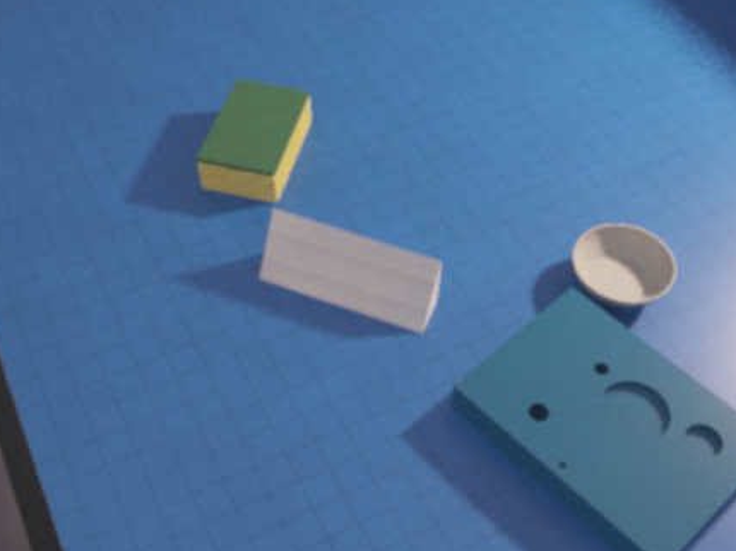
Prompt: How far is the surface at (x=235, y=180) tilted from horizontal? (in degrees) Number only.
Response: 89

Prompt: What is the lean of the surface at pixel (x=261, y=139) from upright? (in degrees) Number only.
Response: 90

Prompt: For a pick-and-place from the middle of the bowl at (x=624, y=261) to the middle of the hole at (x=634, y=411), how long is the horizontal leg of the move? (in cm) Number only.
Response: 14

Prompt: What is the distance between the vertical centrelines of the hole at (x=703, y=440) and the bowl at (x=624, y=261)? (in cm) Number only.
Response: 17

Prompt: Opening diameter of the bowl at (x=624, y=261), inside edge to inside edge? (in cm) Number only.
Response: 8

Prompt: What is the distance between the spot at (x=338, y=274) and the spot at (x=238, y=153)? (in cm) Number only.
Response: 15

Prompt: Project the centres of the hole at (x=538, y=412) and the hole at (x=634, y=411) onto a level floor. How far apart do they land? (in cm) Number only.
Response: 7

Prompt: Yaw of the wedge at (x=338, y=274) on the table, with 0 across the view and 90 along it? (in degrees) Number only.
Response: 22

